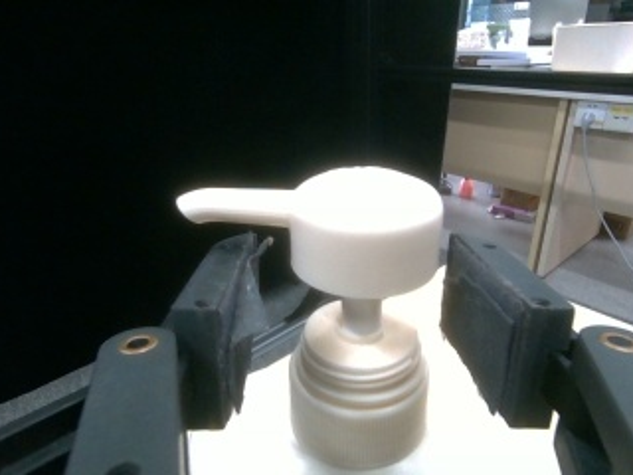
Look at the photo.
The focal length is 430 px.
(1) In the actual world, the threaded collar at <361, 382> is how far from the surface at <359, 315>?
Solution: approx. 14 mm
